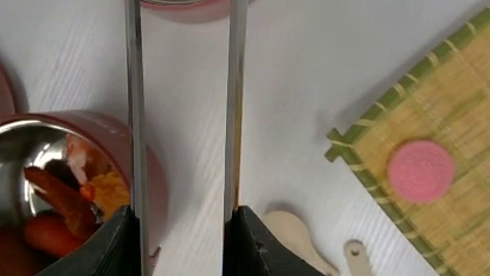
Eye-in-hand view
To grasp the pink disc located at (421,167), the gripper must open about 4.3 centimetres.
